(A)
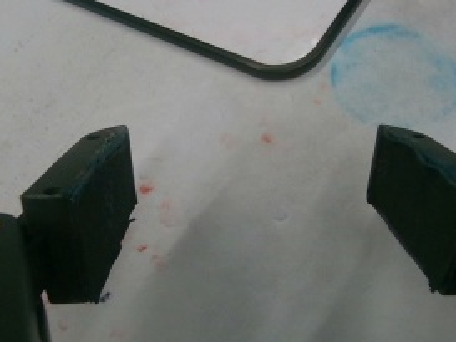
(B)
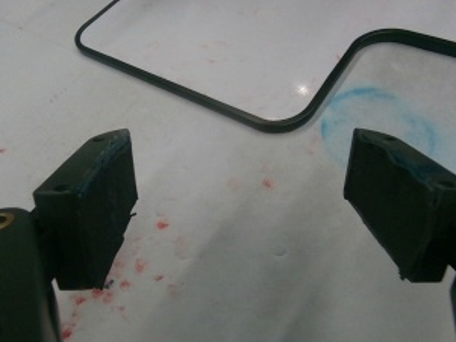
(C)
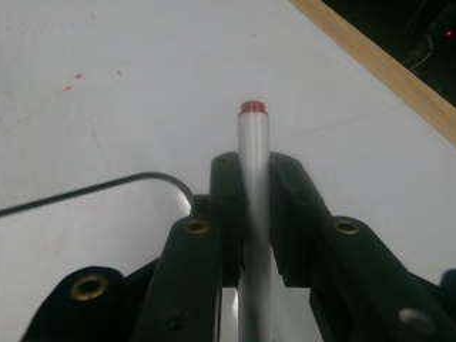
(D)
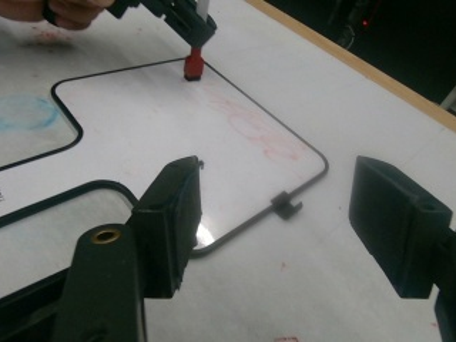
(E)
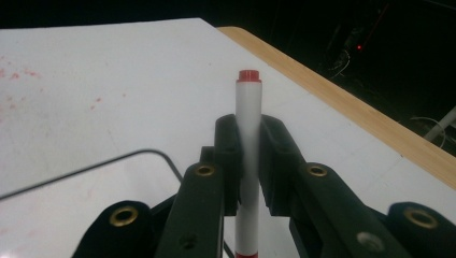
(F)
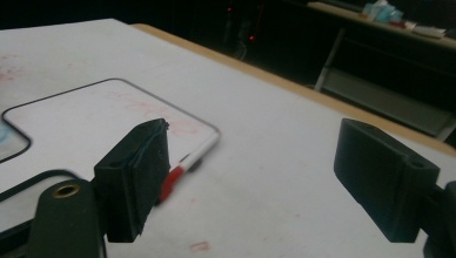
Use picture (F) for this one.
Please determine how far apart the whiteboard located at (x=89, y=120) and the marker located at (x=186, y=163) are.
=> about 13.2 cm
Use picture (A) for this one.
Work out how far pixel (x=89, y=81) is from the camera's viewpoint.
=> about 15.3 cm
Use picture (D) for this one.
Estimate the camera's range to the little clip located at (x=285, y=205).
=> about 22.6 cm
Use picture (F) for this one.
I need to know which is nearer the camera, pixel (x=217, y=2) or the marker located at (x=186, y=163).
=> the marker located at (x=186, y=163)
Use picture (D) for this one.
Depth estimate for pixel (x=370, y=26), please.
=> about 180.6 cm
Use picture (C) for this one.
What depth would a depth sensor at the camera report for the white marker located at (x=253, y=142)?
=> about 9.6 cm
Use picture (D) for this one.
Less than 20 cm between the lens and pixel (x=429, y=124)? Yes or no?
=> no
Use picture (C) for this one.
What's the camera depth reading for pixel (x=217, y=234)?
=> about 6.9 cm
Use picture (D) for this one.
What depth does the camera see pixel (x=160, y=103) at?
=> about 28.4 cm
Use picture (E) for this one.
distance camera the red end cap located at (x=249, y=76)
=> about 9.4 cm
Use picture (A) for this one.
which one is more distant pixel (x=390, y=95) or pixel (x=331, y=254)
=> pixel (x=390, y=95)
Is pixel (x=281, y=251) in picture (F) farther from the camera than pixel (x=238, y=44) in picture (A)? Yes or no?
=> yes
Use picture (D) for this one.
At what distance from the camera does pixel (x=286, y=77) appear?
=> about 37.3 cm
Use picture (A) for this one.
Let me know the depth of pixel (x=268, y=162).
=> about 12.4 cm
